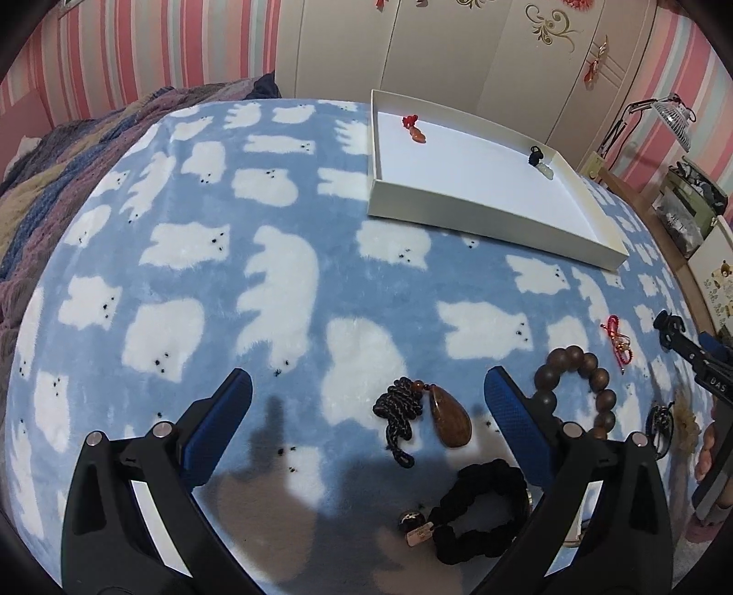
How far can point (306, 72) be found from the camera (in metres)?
0.780

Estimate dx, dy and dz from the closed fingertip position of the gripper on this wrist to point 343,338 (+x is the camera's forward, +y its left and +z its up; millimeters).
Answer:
(27, 13, 9)

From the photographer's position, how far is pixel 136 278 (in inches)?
5.85

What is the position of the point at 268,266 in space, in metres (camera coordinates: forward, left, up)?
(0.174, 0.062, 0.017)

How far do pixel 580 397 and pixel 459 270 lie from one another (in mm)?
143

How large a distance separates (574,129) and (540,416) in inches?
58.63

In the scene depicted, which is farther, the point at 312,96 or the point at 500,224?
the point at 312,96

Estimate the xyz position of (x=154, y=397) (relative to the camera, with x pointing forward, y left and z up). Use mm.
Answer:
(114, 115, -57)

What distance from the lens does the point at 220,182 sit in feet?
0.686

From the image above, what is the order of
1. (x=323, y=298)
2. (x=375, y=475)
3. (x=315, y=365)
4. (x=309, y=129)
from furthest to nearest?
(x=309, y=129), (x=323, y=298), (x=315, y=365), (x=375, y=475)

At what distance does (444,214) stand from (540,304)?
0.109m

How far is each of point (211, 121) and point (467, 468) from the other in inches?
16.73

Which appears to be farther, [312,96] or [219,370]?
[312,96]

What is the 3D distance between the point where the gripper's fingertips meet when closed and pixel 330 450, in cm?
4.7

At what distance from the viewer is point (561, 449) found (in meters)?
0.057

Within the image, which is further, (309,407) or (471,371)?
(471,371)

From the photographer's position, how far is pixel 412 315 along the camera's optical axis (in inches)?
6.87

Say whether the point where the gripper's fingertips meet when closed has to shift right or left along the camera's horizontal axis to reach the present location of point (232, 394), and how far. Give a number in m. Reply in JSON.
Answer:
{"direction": "left", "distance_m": 0.048}

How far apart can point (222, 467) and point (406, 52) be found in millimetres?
1146

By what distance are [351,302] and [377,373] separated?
0.046m

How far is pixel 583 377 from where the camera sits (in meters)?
0.171

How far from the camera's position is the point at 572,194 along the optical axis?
1.093 ft

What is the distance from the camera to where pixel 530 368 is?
168mm

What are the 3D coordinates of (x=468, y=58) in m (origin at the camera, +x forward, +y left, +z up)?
(0.731, -0.381, 0.870)

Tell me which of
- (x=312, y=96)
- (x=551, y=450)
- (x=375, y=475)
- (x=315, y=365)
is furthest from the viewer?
(x=312, y=96)

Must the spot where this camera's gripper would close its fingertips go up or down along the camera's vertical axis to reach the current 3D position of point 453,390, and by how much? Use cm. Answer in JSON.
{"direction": "down", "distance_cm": 2.2}

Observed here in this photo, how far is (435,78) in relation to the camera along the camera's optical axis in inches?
32.21
